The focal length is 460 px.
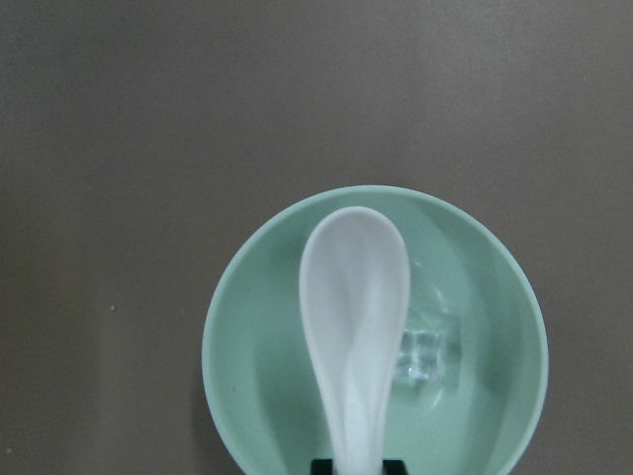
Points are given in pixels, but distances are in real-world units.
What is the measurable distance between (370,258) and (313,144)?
9.3 centimetres

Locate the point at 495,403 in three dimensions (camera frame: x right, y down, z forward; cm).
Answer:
(7.4, 7.0, 19.1)

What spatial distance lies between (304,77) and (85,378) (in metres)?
0.196

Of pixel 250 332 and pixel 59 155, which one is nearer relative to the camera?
pixel 250 332

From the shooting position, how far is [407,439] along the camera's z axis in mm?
213

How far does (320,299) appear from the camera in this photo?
162mm

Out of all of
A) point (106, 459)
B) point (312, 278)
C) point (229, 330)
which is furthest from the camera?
point (106, 459)

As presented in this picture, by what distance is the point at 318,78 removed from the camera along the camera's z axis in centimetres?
24.5

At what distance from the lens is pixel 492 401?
194 mm

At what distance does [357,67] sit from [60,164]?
0.169 meters

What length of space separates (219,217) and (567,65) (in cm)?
19.9

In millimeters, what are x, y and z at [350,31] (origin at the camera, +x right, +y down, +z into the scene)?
(18, -110, 246)

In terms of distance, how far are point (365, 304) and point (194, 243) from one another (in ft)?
0.379

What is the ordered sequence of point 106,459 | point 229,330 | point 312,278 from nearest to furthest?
point 312,278
point 229,330
point 106,459

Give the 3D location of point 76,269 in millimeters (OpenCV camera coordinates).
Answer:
(-128, 18, 243)

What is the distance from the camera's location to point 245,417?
196mm

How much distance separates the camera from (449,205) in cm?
17.9

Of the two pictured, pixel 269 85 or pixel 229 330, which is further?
pixel 269 85

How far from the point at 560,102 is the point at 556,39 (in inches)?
1.35

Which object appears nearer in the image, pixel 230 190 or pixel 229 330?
pixel 229 330

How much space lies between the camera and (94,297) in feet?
0.792

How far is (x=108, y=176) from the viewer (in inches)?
9.69

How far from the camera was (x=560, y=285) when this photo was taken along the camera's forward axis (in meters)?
0.230
